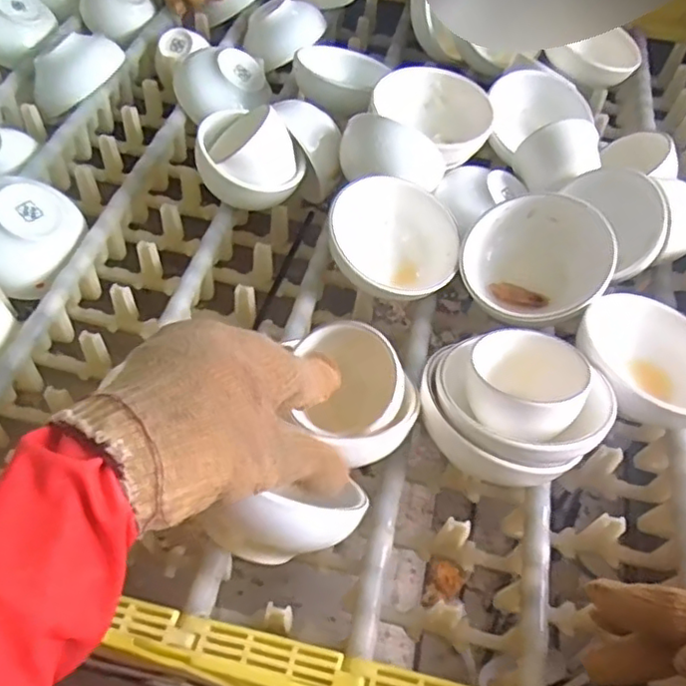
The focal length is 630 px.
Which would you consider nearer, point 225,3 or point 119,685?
point 119,685

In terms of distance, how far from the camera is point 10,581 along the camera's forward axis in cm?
23.6

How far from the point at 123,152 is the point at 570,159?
1.573ft

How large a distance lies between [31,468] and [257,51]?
0.67 meters

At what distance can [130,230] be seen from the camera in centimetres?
63.1

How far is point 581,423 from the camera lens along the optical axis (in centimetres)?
39.3

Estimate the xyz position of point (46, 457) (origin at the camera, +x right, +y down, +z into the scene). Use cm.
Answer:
(-12.3, 4.7, 26.0)

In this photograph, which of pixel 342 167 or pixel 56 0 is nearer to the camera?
pixel 342 167

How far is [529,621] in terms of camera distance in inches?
15.49

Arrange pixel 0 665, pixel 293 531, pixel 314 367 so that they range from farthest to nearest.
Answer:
pixel 314 367
pixel 293 531
pixel 0 665

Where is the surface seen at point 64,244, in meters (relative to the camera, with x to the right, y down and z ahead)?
(-0.254, -0.090, 0.573)

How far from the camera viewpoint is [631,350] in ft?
1.65

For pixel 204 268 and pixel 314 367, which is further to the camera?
pixel 204 268

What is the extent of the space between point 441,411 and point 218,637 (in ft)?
0.63

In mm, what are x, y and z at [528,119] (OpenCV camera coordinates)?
(201, -242, 680)

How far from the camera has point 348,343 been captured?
1.409 ft

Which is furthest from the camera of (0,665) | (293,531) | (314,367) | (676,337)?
(676,337)

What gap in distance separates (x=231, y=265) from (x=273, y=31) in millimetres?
338

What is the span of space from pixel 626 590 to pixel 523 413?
0.11 meters

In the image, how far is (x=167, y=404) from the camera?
288 millimetres

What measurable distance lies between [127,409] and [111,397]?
16 mm

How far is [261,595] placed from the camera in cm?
64.0

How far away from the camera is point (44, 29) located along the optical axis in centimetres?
77.9
